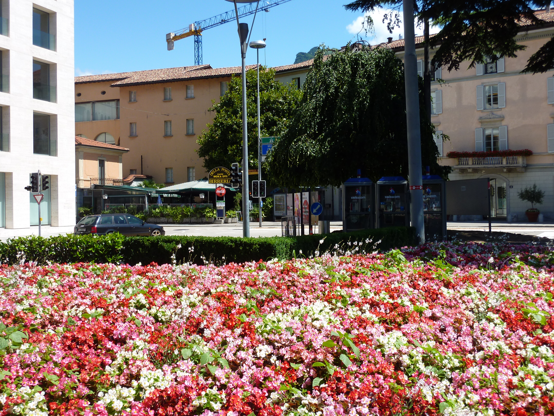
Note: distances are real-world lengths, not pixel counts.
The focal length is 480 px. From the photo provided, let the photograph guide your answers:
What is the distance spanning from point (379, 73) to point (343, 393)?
17.4 meters

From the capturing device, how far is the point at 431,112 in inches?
1524

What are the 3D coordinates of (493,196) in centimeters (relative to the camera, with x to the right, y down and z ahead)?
(1735, -95, 3800)

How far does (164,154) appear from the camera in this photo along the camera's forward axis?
2151 inches

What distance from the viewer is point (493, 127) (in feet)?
125

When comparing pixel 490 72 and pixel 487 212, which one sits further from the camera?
pixel 490 72

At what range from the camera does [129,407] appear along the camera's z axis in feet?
8.46

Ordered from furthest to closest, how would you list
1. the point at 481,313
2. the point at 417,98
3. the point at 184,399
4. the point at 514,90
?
1. the point at 514,90
2. the point at 417,98
3. the point at 481,313
4. the point at 184,399

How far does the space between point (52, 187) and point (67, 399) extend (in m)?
31.3

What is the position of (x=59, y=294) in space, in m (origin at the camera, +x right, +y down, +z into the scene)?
(-2.33, 0.92, 5.09)

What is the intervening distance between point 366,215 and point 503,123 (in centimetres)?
2726

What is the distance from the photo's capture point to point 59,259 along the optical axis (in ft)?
33.0

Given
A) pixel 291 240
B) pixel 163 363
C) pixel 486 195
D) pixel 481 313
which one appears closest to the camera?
pixel 163 363

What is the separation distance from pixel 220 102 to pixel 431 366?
43.3 metres

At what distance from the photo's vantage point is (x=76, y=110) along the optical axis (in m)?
58.5

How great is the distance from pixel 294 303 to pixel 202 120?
50.3 meters

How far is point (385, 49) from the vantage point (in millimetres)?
19172

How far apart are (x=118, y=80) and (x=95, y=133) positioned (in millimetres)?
7130

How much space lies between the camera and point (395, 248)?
8062mm

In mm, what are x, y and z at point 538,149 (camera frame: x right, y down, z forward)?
(20199, -4480, 36656)

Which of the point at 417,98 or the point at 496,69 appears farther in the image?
the point at 496,69

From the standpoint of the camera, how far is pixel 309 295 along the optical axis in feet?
15.4
